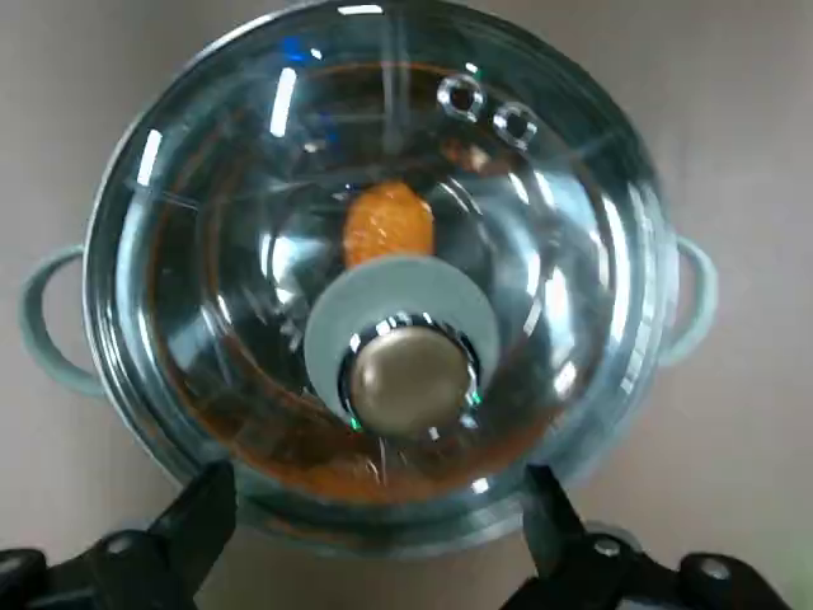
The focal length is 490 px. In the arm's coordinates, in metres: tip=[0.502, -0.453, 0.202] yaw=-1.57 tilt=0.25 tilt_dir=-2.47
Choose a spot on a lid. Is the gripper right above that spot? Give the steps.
Lid: at (532, 242)
Where the gripper would land: (377, 437)
Offset right in the image ≈ 0.089 m
Offset up in the image ≈ 0.050 m
Image right, in the arm's axes = (cos(yaw), sin(yaw)) = (cos(-1.57), sin(-1.57)) = (0.001, -1.000)
Image up, in the arm's axes = (-sin(yaw), cos(yaw)) = (1.000, 0.001)
Move = offset right × image right + offset up × image up = 0.089 × (0.001, -1.000) + 0.050 × (1.000, 0.001) = (0.050, -0.089) m
Target = tip + move = (0.502, -0.453) + (0.050, -0.089) = (0.552, -0.542) m
Distance to move = √(0.050² + (-0.089)²) = 0.102 m
Lined up (within 0.02 m)? 0.102 ≥ 0.02, so no
